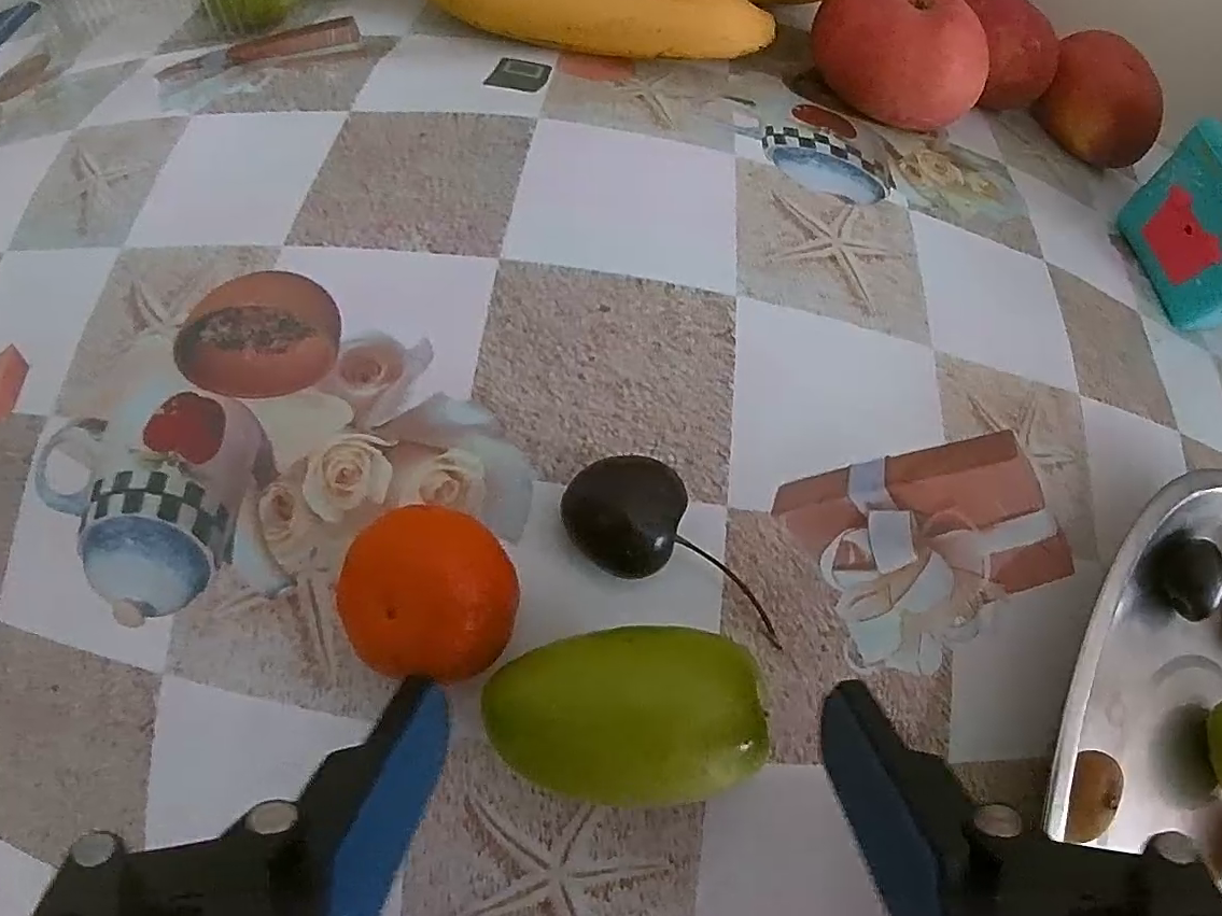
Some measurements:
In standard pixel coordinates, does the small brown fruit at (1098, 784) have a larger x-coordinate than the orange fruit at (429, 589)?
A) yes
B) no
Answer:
A)
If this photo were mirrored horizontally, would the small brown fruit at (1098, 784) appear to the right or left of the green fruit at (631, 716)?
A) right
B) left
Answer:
B)
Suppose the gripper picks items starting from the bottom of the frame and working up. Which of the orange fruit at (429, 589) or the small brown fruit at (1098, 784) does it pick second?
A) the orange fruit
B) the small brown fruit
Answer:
A)
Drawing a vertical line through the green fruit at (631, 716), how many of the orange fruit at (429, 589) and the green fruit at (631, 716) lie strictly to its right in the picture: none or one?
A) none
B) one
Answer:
A)
